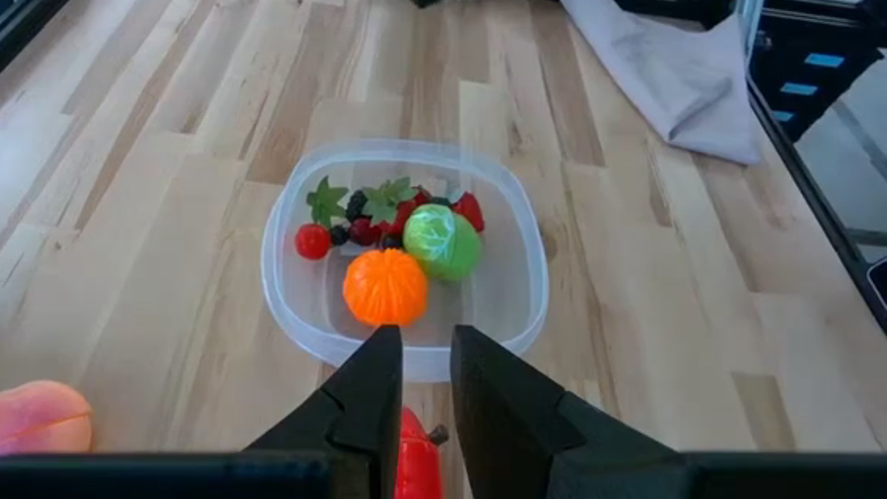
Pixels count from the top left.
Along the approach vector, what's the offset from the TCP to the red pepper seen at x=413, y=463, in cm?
10cm forward.

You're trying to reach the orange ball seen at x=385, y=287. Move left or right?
left

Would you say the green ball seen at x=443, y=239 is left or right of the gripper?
Going by the photo, right.

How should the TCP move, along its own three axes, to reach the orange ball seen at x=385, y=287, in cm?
It's 1cm left, 6cm down and 18cm forward in the gripper's frame.

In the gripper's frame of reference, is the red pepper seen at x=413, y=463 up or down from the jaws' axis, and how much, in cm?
The up/down offset of the red pepper seen at x=413, y=463 from the tool axis, in the tool frame, is 12cm down.

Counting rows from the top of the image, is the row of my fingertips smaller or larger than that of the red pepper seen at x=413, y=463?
The row number is smaller for the fingertips.

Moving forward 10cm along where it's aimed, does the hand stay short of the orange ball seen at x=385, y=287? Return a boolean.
true

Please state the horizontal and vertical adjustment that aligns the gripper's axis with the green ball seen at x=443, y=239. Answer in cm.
The alignment correction needed for the green ball seen at x=443, y=239 in gripper coordinates is 2cm right and 4cm down.

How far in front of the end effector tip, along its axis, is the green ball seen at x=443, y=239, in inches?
Roughly 8in ahead of the tips.

